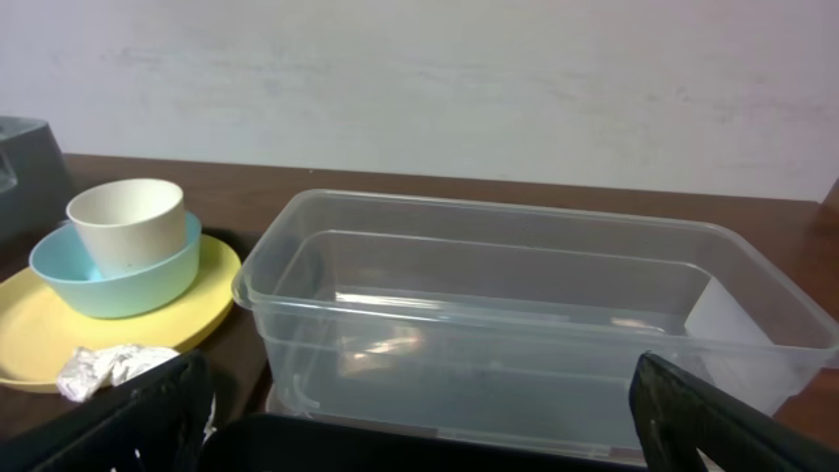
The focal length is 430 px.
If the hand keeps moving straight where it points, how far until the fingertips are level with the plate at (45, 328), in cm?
18.4 cm

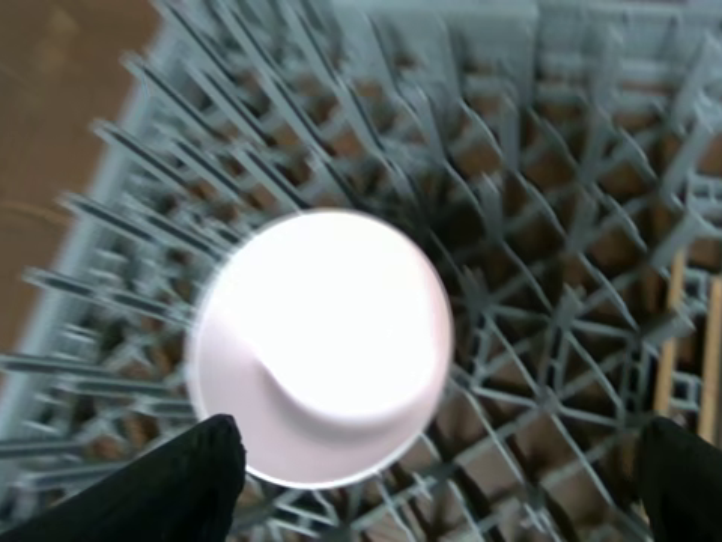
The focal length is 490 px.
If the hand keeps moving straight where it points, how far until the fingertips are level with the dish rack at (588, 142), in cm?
28.6 cm

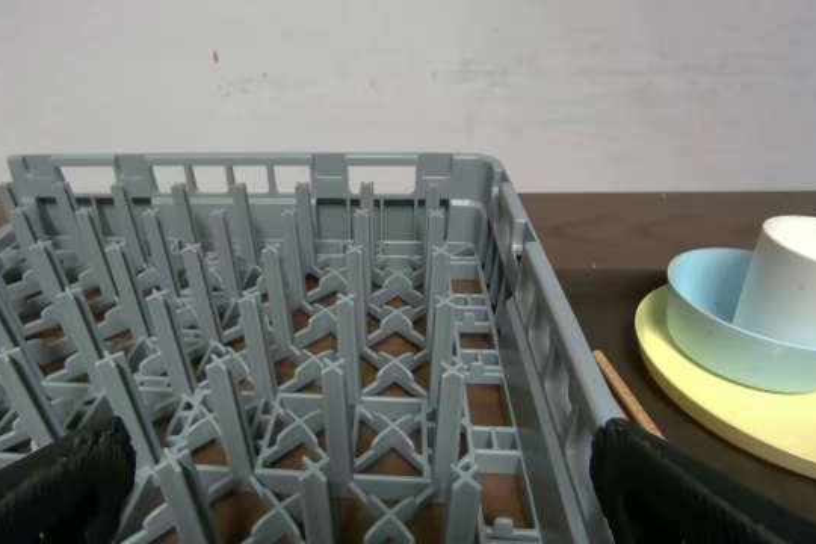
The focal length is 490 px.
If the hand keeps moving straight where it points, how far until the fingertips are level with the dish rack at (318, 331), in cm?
24.4 cm

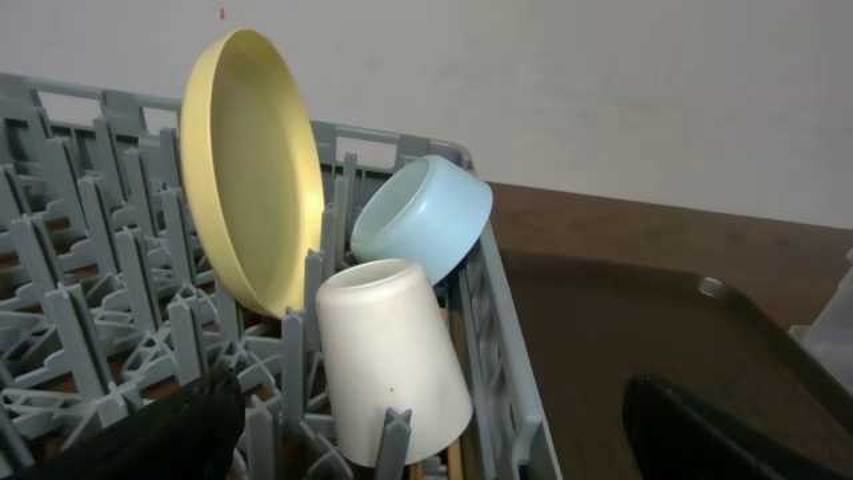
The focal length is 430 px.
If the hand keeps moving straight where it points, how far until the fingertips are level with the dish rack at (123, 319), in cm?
16.1 cm

